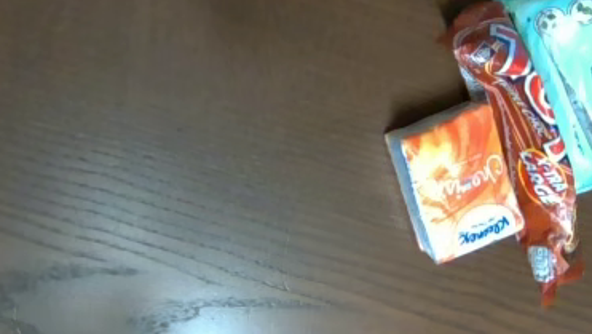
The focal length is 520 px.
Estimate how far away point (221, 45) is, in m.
0.265
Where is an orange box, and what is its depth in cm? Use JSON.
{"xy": [447, 151], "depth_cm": 25.9}
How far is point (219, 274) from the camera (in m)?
0.292
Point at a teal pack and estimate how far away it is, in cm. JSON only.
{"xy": [586, 10], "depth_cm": 25.1}
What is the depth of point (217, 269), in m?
0.291
